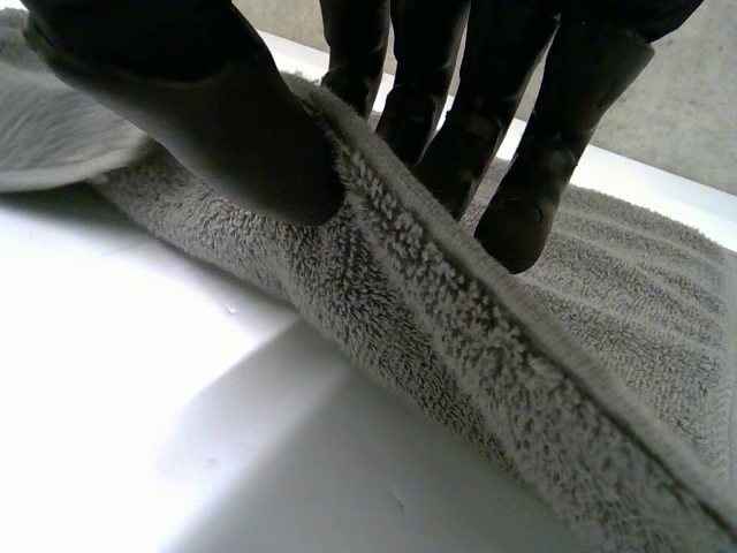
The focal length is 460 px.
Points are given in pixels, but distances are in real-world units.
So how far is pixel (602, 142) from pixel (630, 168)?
Approximately 6.5 centimeters
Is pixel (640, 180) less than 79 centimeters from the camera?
Yes
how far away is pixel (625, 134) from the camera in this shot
Approximately 60.8 centimeters
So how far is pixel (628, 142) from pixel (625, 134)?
Approximately 1.1 centimeters
